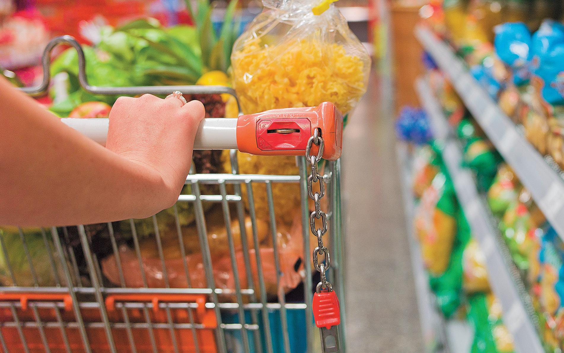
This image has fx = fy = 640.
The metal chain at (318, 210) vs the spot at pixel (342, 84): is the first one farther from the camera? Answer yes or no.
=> No.
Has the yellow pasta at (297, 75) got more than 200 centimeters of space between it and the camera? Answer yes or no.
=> No.
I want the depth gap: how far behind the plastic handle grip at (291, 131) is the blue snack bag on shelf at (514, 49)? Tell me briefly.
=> 50.9 centimeters.
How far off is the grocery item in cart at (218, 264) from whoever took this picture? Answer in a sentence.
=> The camera is 95.3 centimeters from the grocery item in cart at (218, 264).
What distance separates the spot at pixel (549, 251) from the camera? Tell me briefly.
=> About 110.4 centimeters from the camera.
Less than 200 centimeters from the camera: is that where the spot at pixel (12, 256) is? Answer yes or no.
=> Yes.
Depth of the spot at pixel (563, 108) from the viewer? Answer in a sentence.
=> The camera is 103.7 centimeters from the spot at pixel (563, 108).
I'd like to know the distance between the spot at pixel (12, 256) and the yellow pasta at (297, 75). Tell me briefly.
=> ~50.6 centimeters
